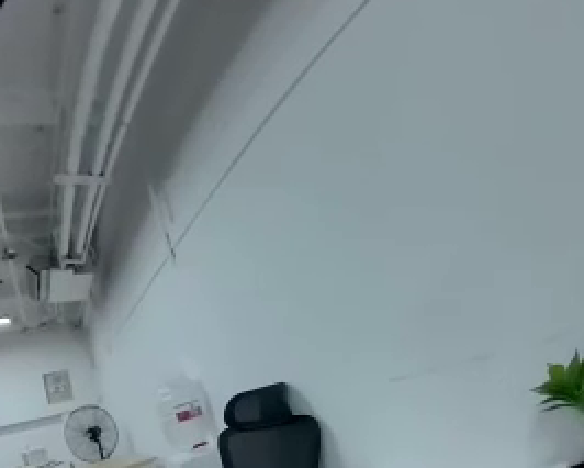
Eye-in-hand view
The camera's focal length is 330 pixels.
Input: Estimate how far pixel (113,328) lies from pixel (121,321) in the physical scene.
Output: 0.44 meters
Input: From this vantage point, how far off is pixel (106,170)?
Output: 2.08 meters
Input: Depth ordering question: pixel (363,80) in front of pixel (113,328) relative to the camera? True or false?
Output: true
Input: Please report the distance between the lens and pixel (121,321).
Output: 3.11 meters
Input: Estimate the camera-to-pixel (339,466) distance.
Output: 1.01 meters
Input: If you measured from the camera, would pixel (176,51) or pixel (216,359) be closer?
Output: pixel (216,359)
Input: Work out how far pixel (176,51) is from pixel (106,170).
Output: 0.91 meters
